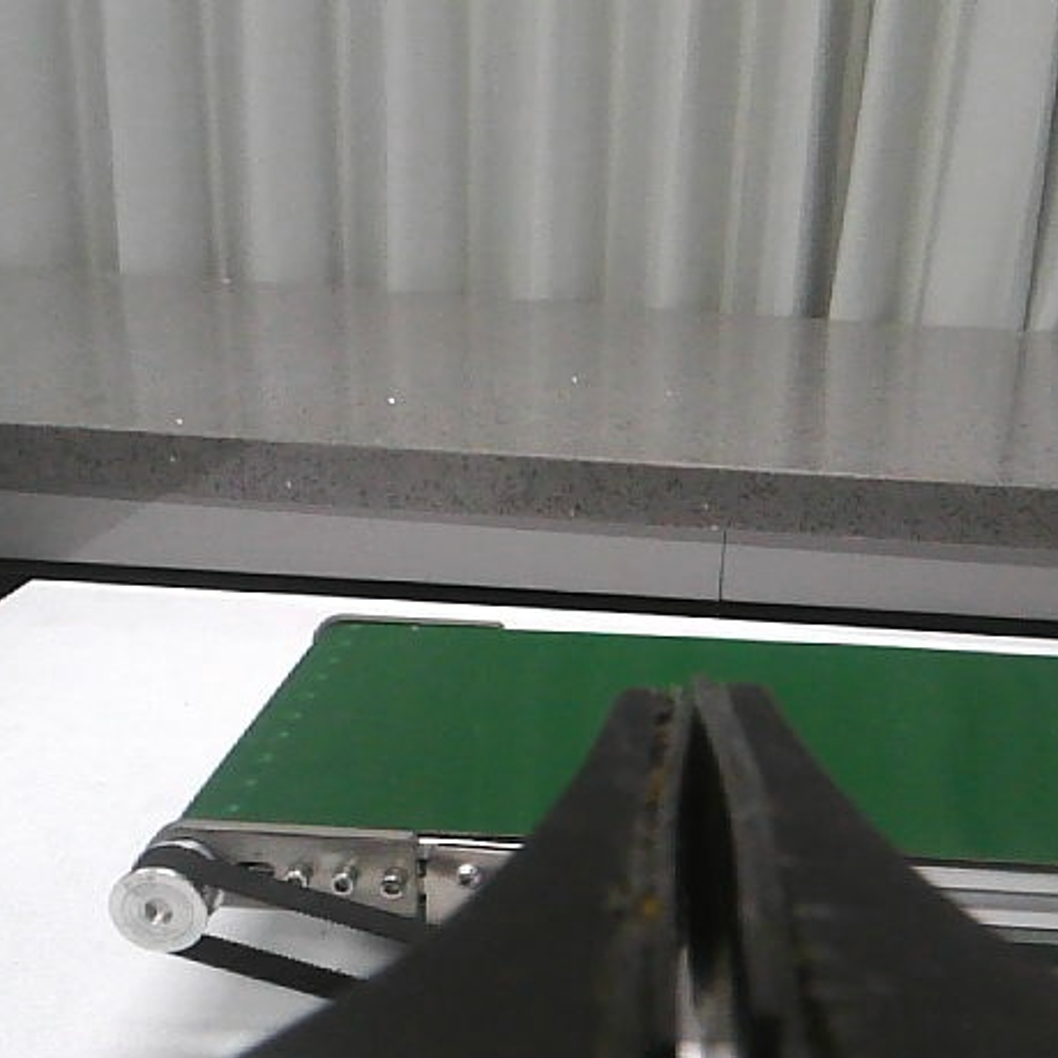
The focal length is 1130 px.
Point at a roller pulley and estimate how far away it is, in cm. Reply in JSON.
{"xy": [160, 904], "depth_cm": 32.1}
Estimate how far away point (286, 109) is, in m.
1.081
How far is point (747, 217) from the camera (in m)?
1.099
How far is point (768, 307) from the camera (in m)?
1.154
